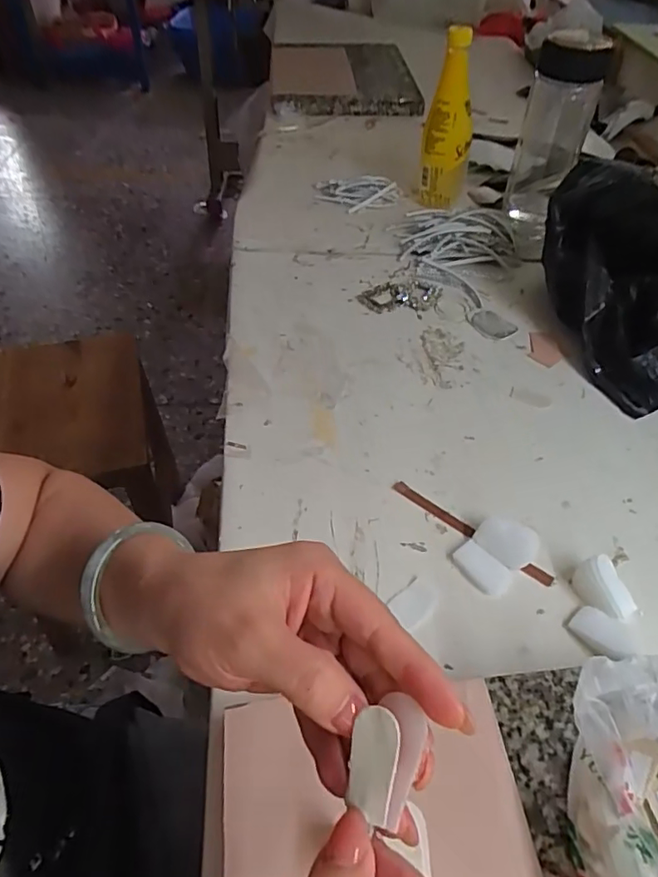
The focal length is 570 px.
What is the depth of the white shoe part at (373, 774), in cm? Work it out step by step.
Edges: (380, 705), (366, 821)
Actual span ≈ 4.2 cm
Span in pixels = √((380 − 366)² + (821 − 705)²) = 117 px
Distance from the camera = focal length × actual span / span in pixels = 570 × 4.2 / 117 = 20.5 cm
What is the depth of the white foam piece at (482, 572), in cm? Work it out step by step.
Edges: (456, 549), (507, 590)
Actual span ≈ 4.9 cm
Span in pixels = √((507 − 456)² + (590 − 549)²) = 65 px
Distance from the camera = focal length × actual span / span in pixels = 570 × 4.9 / 65 = 43.0 cm
